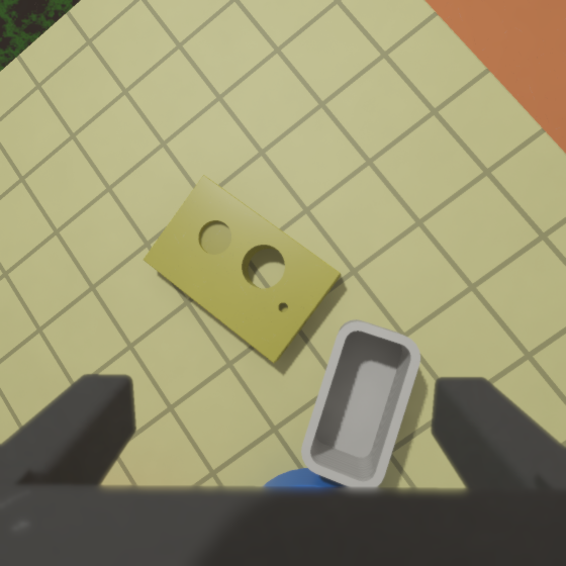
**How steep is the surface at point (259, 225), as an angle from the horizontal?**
0°

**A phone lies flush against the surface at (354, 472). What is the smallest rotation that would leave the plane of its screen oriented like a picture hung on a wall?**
0°

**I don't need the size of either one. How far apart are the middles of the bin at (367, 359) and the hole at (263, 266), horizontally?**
9 centimetres

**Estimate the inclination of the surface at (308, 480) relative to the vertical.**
1°

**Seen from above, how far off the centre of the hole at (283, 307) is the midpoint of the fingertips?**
3 centimetres

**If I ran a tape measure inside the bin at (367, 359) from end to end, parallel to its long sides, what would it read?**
7 centimetres

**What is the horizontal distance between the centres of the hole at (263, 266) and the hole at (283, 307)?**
3 centimetres

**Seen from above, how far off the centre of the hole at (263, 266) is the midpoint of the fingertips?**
6 centimetres

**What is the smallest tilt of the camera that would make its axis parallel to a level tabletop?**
80°

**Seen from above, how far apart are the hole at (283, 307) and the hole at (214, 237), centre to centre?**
6 centimetres

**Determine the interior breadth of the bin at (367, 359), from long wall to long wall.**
3 centimetres

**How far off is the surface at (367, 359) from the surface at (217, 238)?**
12 centimetres

